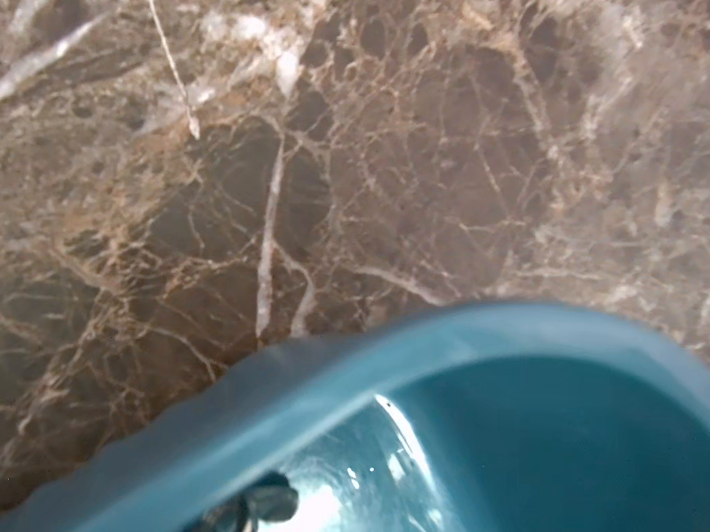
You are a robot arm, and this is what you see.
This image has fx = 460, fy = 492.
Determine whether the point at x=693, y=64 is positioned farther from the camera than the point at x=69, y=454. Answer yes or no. yes
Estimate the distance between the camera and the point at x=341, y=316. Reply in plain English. About 12.1 cm.
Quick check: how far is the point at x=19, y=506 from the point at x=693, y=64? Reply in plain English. My estimate is 21.7 cm.
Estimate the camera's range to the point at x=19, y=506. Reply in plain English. Roughly 8.3 cm from the viewpoint.
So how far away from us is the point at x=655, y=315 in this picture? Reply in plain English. It's 16.9 cm away.
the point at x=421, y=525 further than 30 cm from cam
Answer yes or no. no
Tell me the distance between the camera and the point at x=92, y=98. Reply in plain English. The depth is 9.4 cm.
